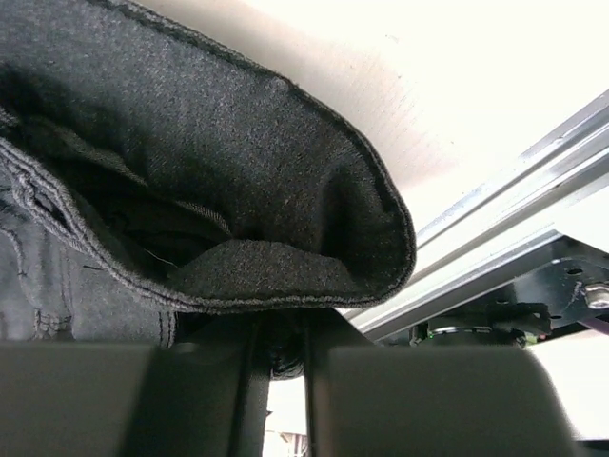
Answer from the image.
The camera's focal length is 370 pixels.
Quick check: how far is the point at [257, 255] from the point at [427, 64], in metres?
0.070

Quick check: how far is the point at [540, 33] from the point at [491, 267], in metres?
0.128

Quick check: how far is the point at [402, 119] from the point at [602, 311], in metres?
0.188

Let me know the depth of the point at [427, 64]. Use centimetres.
9.9

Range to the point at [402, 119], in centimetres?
11.5

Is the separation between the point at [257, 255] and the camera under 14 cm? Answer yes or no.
yes

